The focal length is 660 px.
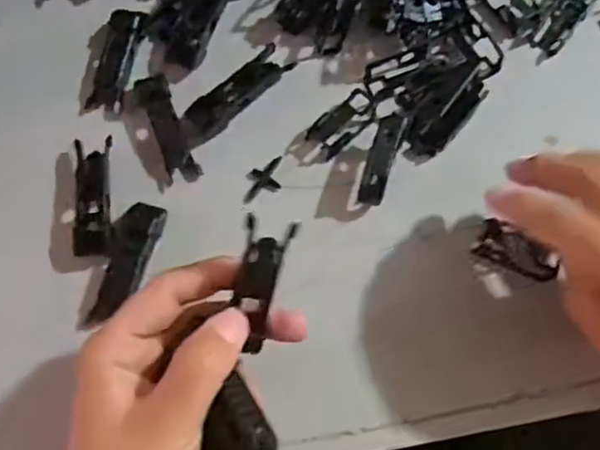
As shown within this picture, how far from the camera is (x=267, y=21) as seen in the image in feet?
1.272

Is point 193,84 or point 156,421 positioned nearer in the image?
point 156,421

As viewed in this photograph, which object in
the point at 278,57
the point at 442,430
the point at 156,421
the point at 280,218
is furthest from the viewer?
the point at 278,57

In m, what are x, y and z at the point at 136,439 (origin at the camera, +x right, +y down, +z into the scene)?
(-0.059, 0.078, 0.237)

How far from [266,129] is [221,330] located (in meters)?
0.144

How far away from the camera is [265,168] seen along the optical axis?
35.2 centimetres

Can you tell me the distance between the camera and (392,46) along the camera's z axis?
37.5 cm

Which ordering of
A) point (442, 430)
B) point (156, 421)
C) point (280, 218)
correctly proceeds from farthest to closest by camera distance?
point (280, 218) → point (442, 430) → point (156, 421)

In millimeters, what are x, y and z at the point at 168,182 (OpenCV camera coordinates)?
(-70, -23, 348)

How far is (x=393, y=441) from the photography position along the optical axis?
0.991 feet

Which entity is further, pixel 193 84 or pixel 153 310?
pixel 193 84

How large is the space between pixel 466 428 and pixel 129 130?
0.755 ft

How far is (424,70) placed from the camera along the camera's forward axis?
365 mm

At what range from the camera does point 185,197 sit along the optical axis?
34.6cm

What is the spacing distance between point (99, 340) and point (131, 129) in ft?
0.469

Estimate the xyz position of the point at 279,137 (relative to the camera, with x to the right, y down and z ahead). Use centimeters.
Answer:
(-1.1, -4.8, 35.9)

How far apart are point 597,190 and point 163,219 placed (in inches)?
8.00

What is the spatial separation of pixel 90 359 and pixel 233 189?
0.126 metres

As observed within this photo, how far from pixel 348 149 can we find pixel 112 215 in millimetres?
130

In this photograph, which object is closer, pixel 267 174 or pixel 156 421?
pixel 156 421

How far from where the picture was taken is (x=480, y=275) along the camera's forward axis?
1.088 ft

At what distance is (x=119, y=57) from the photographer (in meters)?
0.372

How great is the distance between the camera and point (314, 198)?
1.137 ft
